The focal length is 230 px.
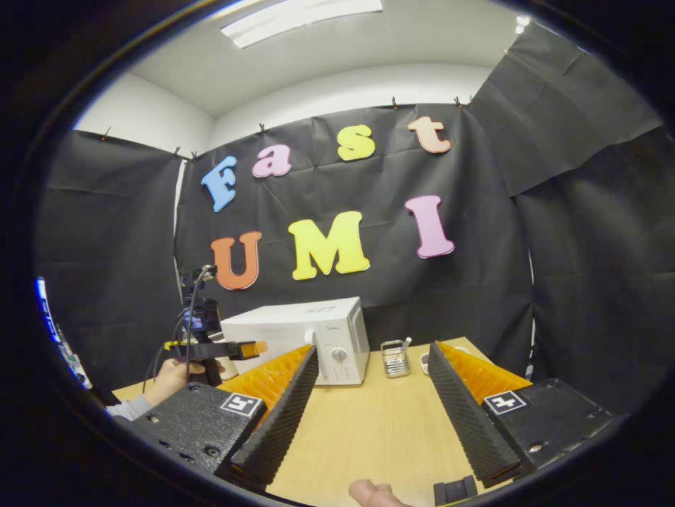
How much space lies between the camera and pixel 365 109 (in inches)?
42.61

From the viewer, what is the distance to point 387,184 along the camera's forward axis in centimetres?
99.0

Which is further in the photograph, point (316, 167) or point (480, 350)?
point (316, 167)

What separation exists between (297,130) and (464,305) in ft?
4.549

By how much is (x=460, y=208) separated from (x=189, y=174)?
5.478 feet

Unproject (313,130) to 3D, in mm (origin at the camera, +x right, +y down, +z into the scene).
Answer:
(-158, -804, 1126)

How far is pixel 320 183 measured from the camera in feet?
3.501

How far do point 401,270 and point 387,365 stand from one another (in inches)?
18.10

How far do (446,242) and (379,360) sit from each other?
2.010 ft

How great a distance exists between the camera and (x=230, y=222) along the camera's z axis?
3.765ft

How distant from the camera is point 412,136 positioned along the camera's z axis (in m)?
0.988

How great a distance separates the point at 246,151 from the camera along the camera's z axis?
118.9 cm

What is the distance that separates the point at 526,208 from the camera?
71.1cm

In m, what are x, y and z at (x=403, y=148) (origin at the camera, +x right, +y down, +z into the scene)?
(0.316, -0.608, 0.991)

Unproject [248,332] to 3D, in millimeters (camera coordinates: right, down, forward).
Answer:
(-287, 277, 632)

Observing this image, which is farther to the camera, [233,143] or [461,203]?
[233,143]

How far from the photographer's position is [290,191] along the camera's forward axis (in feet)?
3.600

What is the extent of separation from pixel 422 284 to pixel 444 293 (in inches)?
4.28

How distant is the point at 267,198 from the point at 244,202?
0.149 m

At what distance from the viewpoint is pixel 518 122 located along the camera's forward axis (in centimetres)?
57.8

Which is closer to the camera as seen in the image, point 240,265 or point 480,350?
point 480,350
